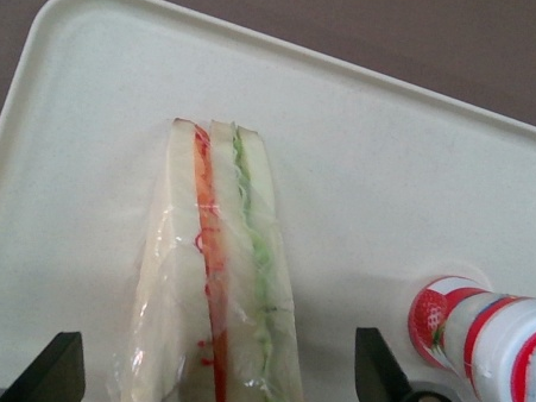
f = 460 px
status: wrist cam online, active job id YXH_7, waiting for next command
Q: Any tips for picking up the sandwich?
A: Grip gently, it squashes easily
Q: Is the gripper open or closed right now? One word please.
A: Open
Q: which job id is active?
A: YXH_7
Q: Compute the up-down displacement of the flat cream-beige rectangular tray at (x=80, y=113) from the gripper's pointing axis in the gripper's frame.
A: up 6.7 centimetres
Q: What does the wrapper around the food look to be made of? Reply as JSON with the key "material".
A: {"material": "clear plastic"}
